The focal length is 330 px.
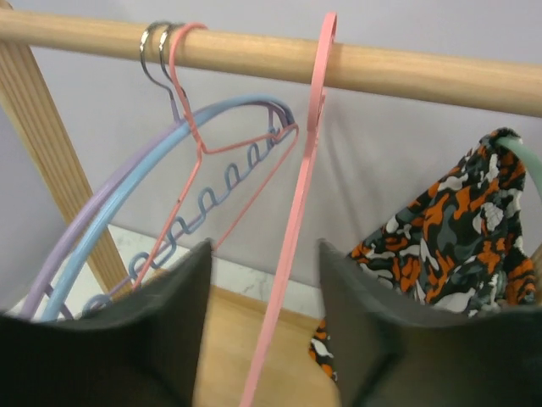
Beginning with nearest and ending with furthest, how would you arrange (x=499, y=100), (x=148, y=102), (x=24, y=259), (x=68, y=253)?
(x=499, y=100)
(x=68, y=253)
(x=148, y=102)
(x=24, y=259)

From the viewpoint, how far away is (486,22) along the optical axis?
1.199 ft

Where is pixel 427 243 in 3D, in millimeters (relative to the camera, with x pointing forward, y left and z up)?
(415, -199, -50)

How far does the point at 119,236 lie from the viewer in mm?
867

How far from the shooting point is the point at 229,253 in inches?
31.58

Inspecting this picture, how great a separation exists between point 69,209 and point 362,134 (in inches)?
16.62

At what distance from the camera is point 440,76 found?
0.190 meters

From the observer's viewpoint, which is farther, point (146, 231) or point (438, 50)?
point (146, 231)

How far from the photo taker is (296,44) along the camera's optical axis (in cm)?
21.1

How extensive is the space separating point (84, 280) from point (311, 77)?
759mm

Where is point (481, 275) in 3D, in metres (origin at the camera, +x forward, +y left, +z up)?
(0.282, -0.182, -0.061)

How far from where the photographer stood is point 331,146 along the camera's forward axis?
20.91 inches

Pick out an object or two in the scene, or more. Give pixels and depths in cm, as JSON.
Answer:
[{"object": "rail", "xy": [407, 72], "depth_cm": 19.5}]

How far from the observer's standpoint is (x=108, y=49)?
25.8 centimetres

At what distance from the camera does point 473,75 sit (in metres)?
0.185

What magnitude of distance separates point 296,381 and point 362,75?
1.818ft

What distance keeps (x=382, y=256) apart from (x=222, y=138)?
362 millimetres

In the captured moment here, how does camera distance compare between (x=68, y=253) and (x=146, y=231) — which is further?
(x=146, y=231)
